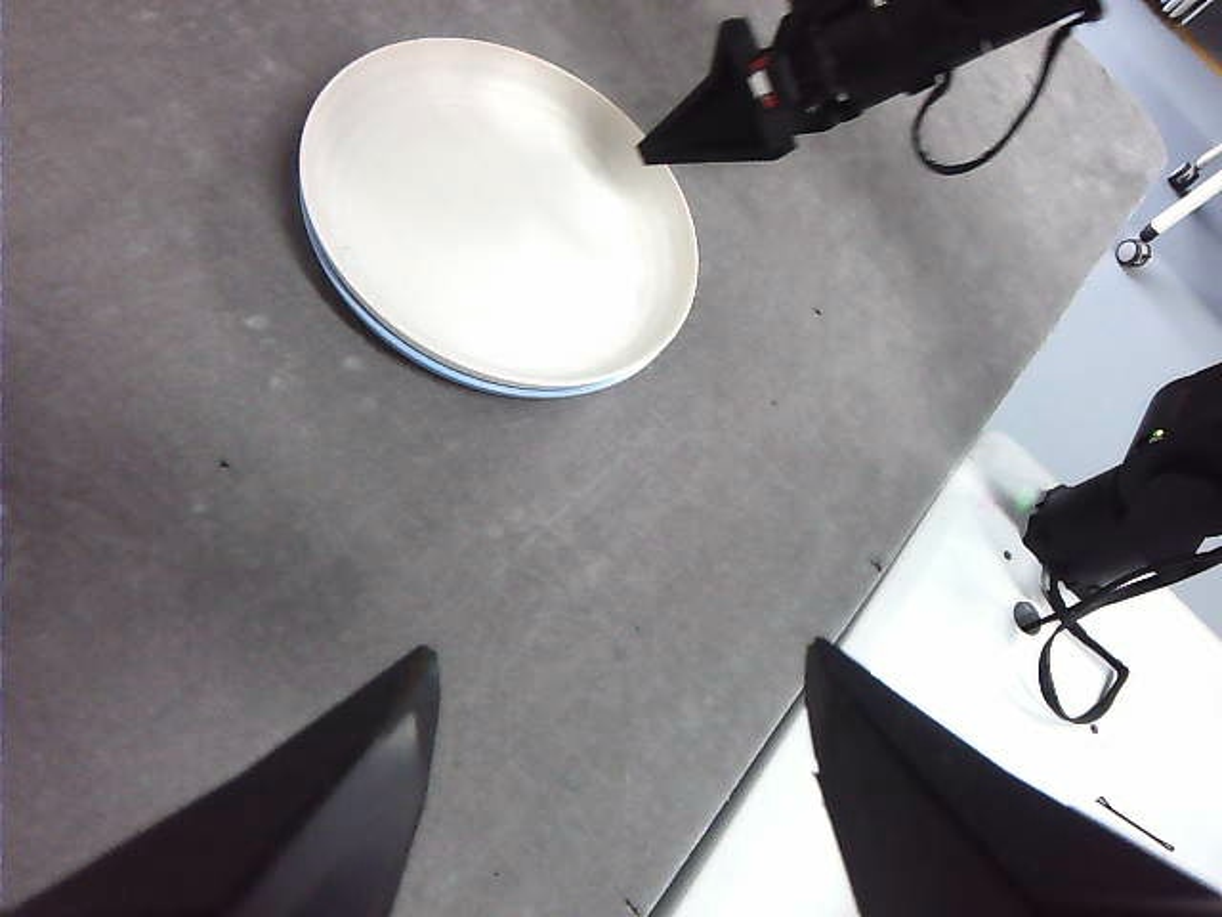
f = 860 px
Determine the physical width of the white plate at pixel (497, 211).
[A] 20.5 cm [B] 9.8 cm
Answer:
A
How much distance separates the camera from the white plate at pixel (497, 211)?
[A] 86.5 cm [B] 45.9 cm [C] 24.4 cm
Answer:
B
